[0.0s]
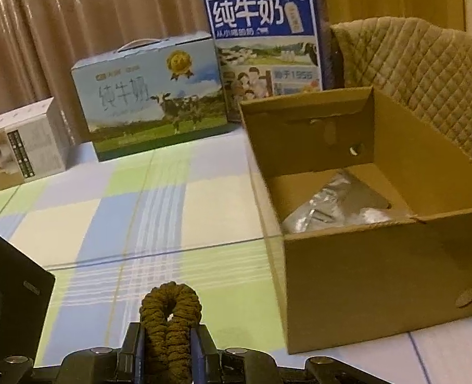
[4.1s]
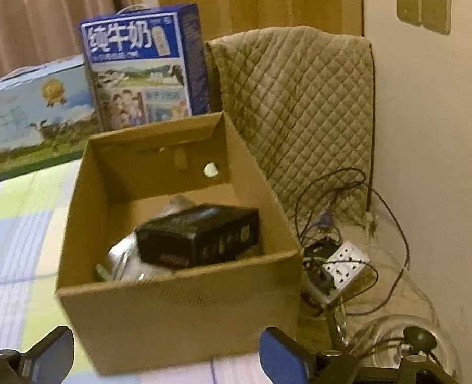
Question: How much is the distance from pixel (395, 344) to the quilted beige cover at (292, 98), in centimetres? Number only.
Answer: 58.8

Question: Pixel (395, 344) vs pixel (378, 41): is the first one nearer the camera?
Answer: Yep

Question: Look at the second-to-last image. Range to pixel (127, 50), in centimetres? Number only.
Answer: 72.4

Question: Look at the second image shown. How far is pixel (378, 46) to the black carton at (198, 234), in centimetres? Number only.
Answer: 77.2

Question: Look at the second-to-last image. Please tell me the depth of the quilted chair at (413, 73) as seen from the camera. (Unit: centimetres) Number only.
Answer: 82.9

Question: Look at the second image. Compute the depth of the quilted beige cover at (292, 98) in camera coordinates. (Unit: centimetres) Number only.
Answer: 90.5

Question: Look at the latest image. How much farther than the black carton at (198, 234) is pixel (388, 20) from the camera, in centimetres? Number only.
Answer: 44.1

